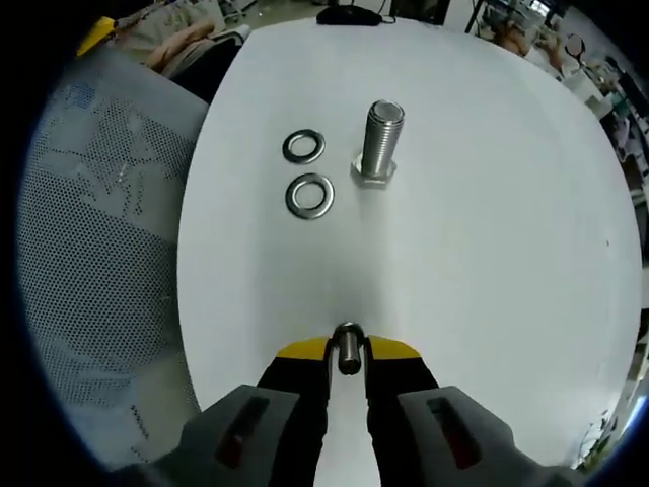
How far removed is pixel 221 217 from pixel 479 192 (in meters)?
0.222

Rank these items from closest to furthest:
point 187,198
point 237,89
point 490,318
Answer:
1. point 490,318
2. point 187,198
3. point 237,89

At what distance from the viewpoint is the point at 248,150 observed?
169mm

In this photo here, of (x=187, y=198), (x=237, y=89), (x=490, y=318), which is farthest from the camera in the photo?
(x=237, y=89)

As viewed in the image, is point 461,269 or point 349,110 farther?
point 349,110

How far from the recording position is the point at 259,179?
0.163 metres

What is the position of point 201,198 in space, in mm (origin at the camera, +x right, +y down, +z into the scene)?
(-124, -42, 162)

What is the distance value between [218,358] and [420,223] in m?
0.193

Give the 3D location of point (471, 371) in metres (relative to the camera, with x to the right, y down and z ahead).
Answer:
(0.109, 0.106, 0.130)

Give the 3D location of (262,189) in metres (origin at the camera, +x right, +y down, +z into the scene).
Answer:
(-0.062, -0.044, 0.161)

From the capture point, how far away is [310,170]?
163mm

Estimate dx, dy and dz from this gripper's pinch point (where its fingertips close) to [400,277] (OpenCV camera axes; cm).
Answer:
(3.2, -3.2, 1.9)

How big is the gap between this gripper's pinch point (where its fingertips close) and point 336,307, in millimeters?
24

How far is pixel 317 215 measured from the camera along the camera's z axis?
15.4 cm

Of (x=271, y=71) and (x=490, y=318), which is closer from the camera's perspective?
(x=490, y=318)

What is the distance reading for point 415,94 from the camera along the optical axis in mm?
180

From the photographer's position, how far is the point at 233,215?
0.158m

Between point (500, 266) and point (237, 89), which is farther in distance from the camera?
point (237, 89)

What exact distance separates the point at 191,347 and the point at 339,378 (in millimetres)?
128

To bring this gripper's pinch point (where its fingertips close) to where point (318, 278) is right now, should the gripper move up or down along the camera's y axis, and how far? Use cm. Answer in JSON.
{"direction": "up", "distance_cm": 3.2}

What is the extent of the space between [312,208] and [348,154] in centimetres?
5.5

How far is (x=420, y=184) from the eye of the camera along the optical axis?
0.159 metres

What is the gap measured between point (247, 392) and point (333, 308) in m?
0.092

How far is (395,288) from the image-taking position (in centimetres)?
14.5

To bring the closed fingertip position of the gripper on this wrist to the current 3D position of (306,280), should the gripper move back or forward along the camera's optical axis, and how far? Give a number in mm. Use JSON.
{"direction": "forward", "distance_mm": 20}

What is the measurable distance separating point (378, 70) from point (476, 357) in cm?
31.1

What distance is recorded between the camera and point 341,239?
0.499ft
